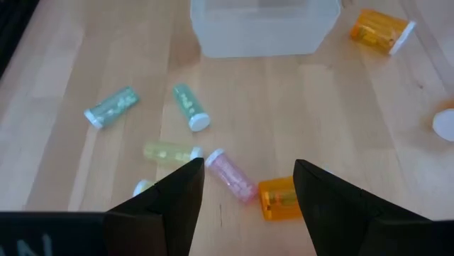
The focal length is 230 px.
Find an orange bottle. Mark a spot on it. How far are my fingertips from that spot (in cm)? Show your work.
Where the fingertips would meet: at (250, 170), depth ≈ 11.0 cm
Orange bottle: at (277, 197), depth ≈ 21.8 cm
Ahead = object depth - fingertip depth = 21.8 - 11.0 = 10.8 cm
Right of the fingertips ≈ 3.6 cm
Down from the fingertips ≈ 4.4 cm
Distance = √(ahead² + right² + down²) = √(10.8² + 3.6² + 4.4²) = 12.2 cm
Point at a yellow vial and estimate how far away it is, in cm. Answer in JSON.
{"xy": [168, 152], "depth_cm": 25.4}
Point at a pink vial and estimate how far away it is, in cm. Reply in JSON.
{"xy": [232, 175], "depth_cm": 24.0}
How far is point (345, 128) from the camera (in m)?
0.28
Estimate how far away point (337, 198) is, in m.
0.07
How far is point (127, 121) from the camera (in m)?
0.29
